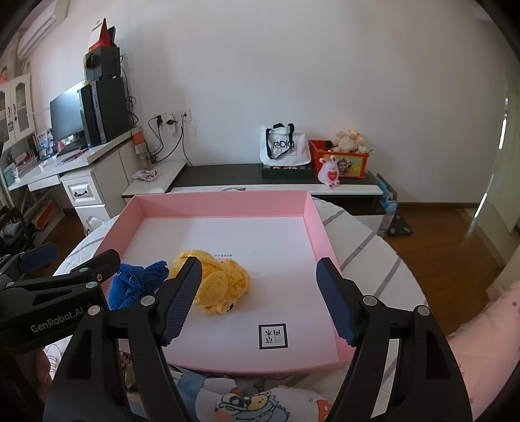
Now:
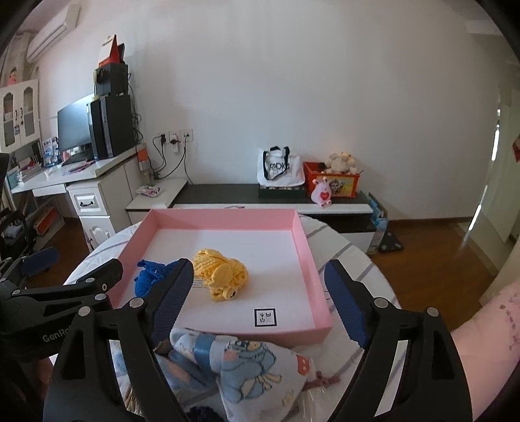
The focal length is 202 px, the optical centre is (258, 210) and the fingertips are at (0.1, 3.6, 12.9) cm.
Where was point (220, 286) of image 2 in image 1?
[212, 302]
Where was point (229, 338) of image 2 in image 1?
[224, 383]
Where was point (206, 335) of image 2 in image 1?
[192, 377]
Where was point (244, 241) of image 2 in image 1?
[246, 231]
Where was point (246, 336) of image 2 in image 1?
[249, 378]
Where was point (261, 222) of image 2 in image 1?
[266, 207]
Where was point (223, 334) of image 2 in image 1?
[216, 376]
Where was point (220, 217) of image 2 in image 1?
[216, 202]
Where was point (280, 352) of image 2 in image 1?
[296, 403]
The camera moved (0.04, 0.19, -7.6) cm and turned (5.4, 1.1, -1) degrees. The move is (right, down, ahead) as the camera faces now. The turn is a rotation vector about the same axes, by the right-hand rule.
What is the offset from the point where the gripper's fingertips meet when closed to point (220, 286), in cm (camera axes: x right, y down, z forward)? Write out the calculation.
Match in image 1: (212, 302)
Lens distortion: small
Without the rotation = (212, 302) rotated by (-5.4, -1.1, 1) degrees = (204, 326)
Disparity in y = 326 - 286 = 40 px
Pixels from centre = 326 - 210 = 116 px
Depth = (focal length · move down - pixels from centre · move ahead) / disparity = (202 · 0.19 - 116 · (-7.6)) / 40 = (38.38 - (-881.6)) / 40 = 919.98 / 40 = 23.0 cm
Right of the camera ≈ -4.6 cm
Down from the camera ≈ 9.3 cm
Offset = (right, down, depth) - fingertips = (-4.6, 9.3, 23.0) - (0.1, 3.6, 12.9) = (-4.7, 5.7, 10.1) cm
Between the fingers? no
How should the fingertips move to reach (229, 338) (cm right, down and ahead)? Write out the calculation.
Match in image 1: (224, 383)
Lens distortion: too large to triangulate
Depth by eye ≈ 15.4 cm
Right of the camera ≈ -2.5 cm
Down from the camera ≈ 11.6 cm
Offset = (right, down, depth) - fingertips = (-2.5, 11.6, 15.4) - (0.1, 3.6, 12.9) = (-2.6, 8.0, 2.5) cm
Between the fingers? no
